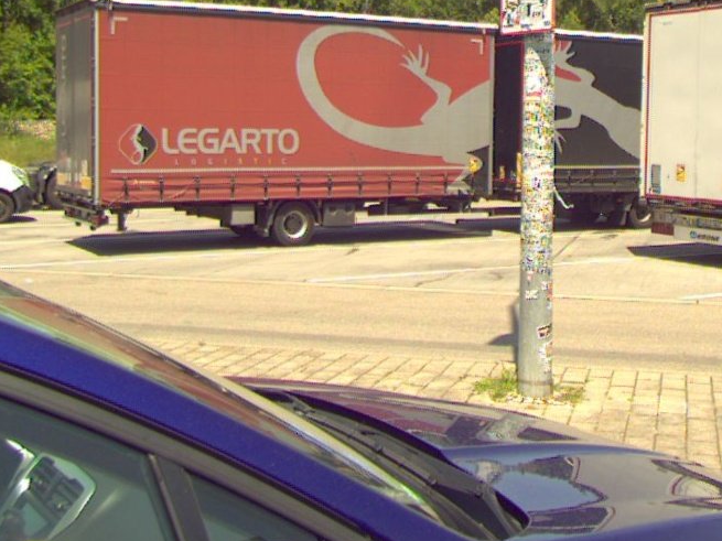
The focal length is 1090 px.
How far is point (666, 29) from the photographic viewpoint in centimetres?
1694

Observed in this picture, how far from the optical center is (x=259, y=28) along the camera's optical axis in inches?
726

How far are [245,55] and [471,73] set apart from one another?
471 cm

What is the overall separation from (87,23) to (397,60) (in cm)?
574

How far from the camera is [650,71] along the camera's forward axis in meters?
17.2

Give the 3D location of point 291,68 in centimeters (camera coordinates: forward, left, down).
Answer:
(1886, 121, -341)

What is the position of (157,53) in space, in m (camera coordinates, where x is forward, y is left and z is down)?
(17.66, 3.33, -3.43)

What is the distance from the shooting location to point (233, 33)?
18.3 m

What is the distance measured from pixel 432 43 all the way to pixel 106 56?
6.19 metres

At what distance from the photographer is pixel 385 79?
64.7ft

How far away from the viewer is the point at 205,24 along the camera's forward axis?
59.0 ft

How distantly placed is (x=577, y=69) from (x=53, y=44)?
33.7 ft

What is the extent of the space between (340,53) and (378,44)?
0.83 m

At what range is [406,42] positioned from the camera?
19.9 meters

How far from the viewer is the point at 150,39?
57.7ft

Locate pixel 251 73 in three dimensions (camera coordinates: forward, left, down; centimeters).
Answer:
(1851, 186, -327)

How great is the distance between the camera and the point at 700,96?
16400 millimetres
